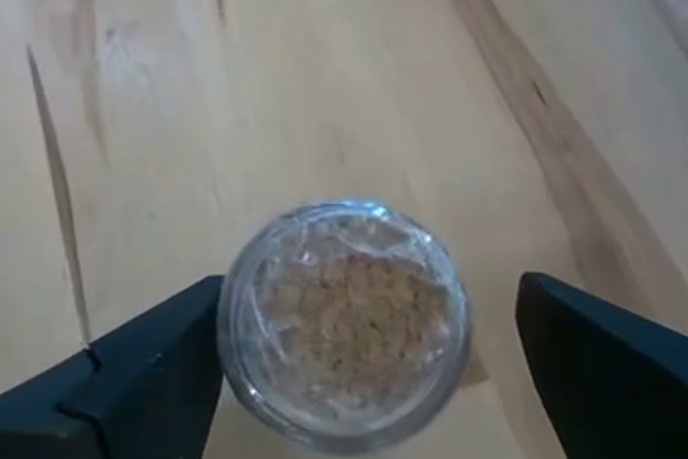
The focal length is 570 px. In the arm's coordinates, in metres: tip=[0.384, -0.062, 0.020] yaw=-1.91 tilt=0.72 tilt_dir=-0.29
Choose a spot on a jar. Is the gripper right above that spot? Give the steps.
Jar: at (344, 326)
Going straight down, the gripper lands at: (387, 304)
Error right in the image ~ -0.007 m
Error up in the image ~ -0.009 m
Image right, in the arm's axes = (cos(yaw), sin(yaw)) = (cos(-1.91), sin(-1.91)) = (-0.333, -0.943)
Image up, in the arm's axes = (-sin(yaw), cos(yaw)) = (0.943, -0.333)
Move = error right * image right + error up * image up = -0.007 * (-0.333, -0.943) + (-0.009) * (0.943, -0.333) = (-0.006, 0.010) m
New position = tip + move = (0.384, -0.062) + (-0.006, 0.010) = (0.378, -0.052) m
Length of the move = sqrt((-0.006)**2 + 0.010**2) = 0.012 m
Lined up (within 0.02 m)? 0.012 < 0.02, so yes
